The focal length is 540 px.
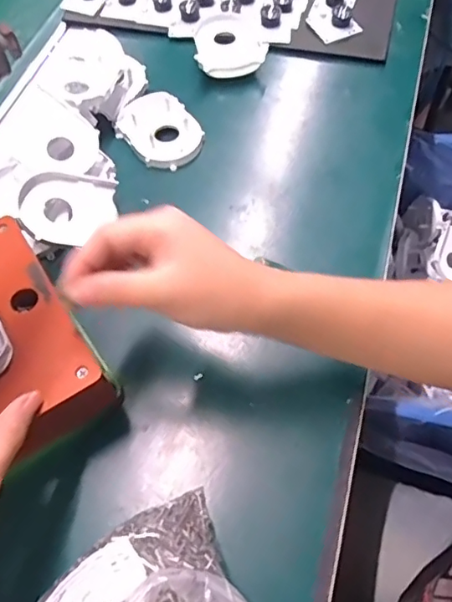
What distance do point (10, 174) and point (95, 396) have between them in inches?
8.11

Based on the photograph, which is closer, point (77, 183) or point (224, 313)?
point (224, 313)

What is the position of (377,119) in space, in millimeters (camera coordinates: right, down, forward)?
(145, -175, 515)

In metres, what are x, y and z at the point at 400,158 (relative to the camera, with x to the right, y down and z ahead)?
(0.161, -0.132, 0.495)

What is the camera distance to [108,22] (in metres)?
0.59

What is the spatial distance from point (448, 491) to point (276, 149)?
379 mm

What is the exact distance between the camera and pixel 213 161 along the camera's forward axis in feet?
1.63

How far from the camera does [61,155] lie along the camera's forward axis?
463 mm

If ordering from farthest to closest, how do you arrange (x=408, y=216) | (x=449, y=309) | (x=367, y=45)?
(x=408, y=216) > (x=367, y=45) > (x=449, y=309)

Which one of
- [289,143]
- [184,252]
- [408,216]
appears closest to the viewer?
[184,252]

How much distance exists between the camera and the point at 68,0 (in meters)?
0.60

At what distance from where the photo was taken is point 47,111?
1.530 ft

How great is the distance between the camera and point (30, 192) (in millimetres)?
427

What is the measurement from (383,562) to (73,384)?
1.097ft

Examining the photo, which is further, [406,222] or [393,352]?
[406,222]

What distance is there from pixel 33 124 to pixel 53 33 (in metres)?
0.19

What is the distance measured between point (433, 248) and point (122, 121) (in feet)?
1.60

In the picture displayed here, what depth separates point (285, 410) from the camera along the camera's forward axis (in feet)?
1.30

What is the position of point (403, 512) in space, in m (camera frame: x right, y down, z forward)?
(0.168, 0.201, 0.518)

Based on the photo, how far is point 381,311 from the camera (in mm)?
324

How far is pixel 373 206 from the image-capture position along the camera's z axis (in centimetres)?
46.2

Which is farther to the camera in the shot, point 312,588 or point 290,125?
point 290,125

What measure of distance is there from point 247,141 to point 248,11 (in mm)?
174
